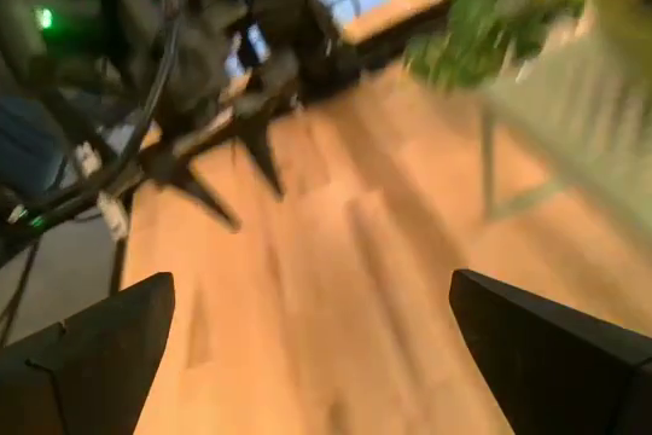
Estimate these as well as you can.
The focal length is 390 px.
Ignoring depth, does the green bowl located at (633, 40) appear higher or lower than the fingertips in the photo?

higher

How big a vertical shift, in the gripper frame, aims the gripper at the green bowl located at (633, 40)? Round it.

7cm up

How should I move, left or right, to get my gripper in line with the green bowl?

right

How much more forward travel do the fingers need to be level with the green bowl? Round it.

roughly 9cm

